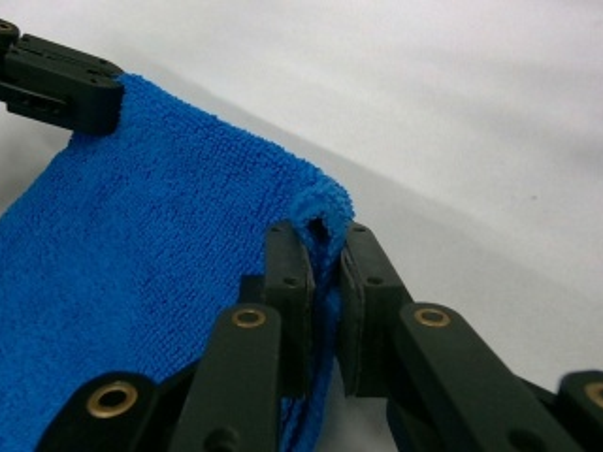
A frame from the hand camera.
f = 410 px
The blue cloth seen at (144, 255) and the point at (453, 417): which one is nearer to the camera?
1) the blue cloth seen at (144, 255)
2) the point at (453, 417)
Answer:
2)
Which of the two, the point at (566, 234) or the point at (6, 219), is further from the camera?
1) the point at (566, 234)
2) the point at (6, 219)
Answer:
2)
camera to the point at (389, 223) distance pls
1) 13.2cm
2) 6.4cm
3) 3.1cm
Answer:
1)
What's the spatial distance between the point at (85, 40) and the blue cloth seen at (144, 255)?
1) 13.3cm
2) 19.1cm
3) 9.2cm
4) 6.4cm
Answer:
2)
